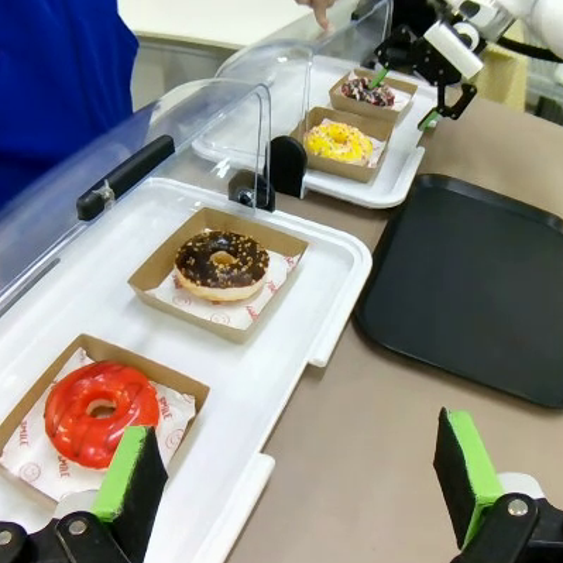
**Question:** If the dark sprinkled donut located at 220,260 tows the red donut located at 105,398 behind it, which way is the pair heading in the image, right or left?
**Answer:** right

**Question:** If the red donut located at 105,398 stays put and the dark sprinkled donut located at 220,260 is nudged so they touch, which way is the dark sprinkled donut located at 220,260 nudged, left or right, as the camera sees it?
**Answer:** left

